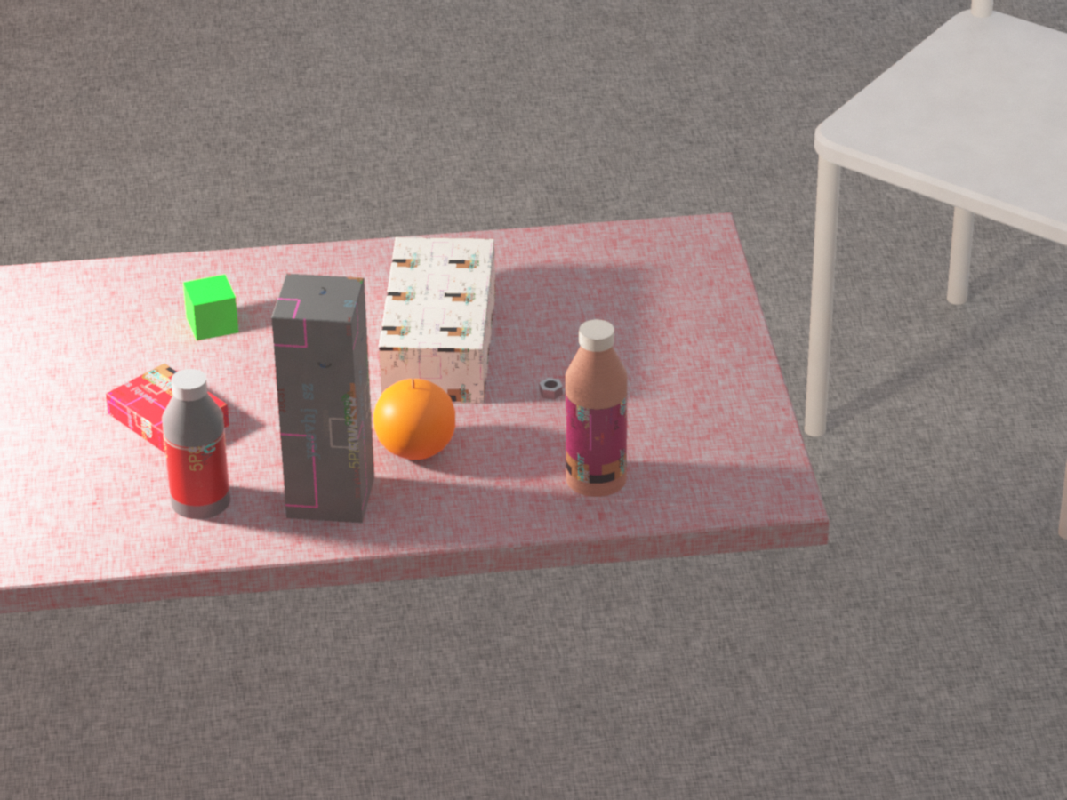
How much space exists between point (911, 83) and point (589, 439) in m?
1.368

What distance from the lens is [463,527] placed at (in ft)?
8.856

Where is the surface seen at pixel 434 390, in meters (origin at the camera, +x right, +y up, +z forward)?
(-0.089, 0.008, 2.754)

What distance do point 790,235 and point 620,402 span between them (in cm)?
183.1

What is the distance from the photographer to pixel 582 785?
3.540m

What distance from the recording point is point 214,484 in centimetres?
269.7

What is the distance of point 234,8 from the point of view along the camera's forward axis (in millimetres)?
5039

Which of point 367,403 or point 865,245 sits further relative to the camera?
point 865,245

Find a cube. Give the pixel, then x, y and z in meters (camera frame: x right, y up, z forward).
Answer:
(211, 307), at (-0.307, 0.089, 2.918)

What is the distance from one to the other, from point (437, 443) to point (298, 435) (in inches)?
5.97

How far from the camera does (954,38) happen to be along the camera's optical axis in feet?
13.147

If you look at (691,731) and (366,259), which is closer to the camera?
(366,259)

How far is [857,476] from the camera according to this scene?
13.139 ft

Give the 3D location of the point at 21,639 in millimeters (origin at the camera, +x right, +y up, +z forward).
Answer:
(-628, -294, 3759)

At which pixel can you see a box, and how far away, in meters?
(439, 315), 2.855 meters

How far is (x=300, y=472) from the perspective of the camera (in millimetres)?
2679

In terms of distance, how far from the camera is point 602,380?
2663mm

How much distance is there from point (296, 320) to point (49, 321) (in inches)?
18.38

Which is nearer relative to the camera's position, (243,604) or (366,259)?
(366,259)
